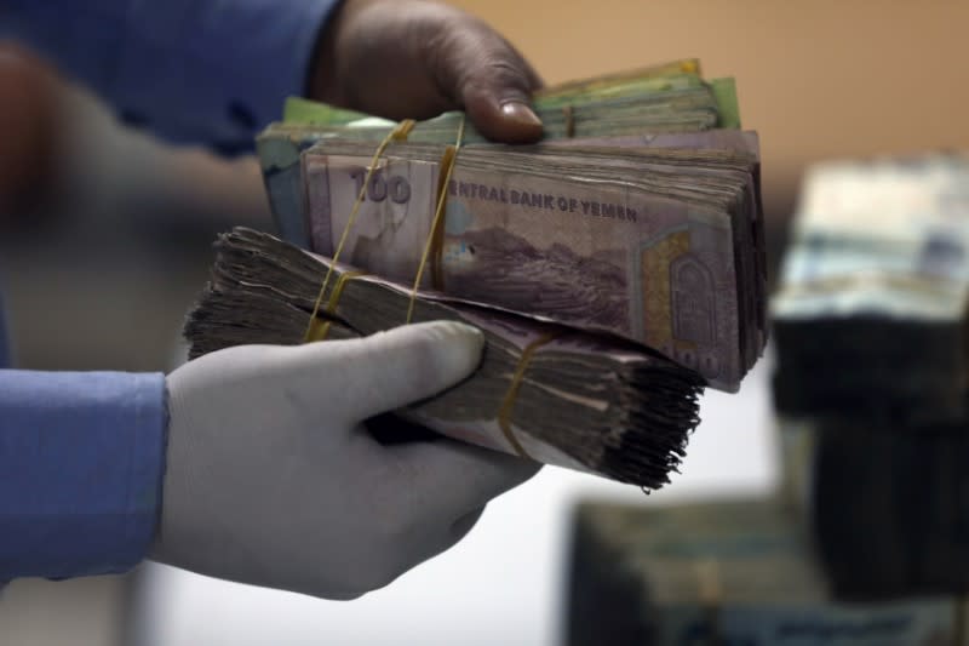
Question: How long does the rubber band at (359, 201) measure from end to end?
A) 1.9 cm B) 4.0 cm C) 8.1 cm
Answer: C) 8.1 cm

